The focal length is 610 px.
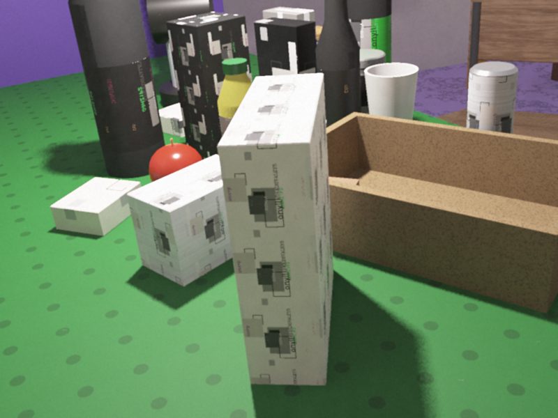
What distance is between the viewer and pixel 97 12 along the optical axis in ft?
2.433

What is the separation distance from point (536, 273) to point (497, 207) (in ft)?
0.604

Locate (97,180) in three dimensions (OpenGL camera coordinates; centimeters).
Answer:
(-22.8, 3.6, -76.5)

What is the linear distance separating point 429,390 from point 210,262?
255mm

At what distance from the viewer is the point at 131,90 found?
2.598 ft

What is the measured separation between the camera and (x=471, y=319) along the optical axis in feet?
1.664

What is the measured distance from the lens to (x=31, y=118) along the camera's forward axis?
1141 mm

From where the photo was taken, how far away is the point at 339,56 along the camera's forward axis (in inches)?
31.73

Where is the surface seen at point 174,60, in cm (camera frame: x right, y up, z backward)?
(-14.2, 20.3, -82.9)

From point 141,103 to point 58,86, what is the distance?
63.9 cm

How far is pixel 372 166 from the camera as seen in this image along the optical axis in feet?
2.575

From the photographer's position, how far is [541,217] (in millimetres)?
644

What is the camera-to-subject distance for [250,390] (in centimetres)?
45.5

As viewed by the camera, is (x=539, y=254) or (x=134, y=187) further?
(x=134, y=187)

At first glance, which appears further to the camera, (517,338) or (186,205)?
(186,205)

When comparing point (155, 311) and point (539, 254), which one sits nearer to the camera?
point (539, 254)

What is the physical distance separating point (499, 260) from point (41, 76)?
48.08 inches

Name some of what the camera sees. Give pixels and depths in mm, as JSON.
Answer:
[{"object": "box", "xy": [183, 222], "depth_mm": 566}]
